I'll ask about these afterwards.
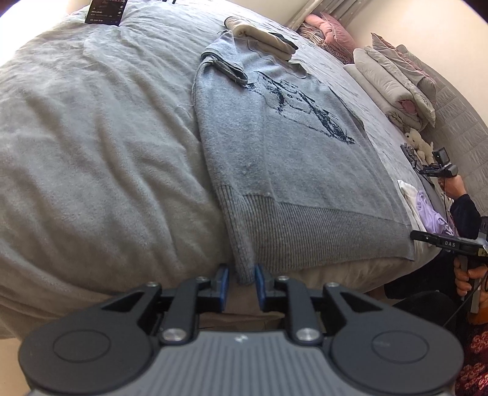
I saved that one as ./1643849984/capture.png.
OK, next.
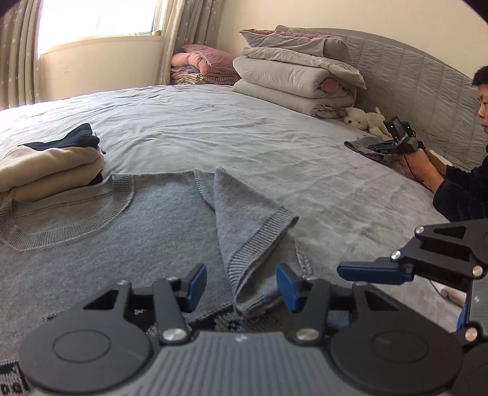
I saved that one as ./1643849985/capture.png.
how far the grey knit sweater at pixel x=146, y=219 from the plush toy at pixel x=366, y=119 1145 millimeters.
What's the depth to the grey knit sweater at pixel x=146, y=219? 223 millimeters.
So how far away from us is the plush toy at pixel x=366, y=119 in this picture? 954 millimeters.
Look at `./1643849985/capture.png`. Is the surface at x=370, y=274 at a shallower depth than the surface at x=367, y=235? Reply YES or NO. YES.
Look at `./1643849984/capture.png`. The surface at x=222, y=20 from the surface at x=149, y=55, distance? 544 millimeters.
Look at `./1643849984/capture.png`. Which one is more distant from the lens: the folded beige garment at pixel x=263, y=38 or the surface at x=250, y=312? The folded beige garment at pixel x=263, y=38.
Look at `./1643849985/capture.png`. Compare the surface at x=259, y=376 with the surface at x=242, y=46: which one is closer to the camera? The surface at x=259, y=376.
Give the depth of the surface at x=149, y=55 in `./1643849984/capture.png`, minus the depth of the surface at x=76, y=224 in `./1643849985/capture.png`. 46 millimeters.
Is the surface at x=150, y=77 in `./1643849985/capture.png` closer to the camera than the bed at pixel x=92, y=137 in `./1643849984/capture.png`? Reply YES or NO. NO.
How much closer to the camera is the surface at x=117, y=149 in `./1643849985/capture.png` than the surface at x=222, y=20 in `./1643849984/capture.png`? 200 millimeters.
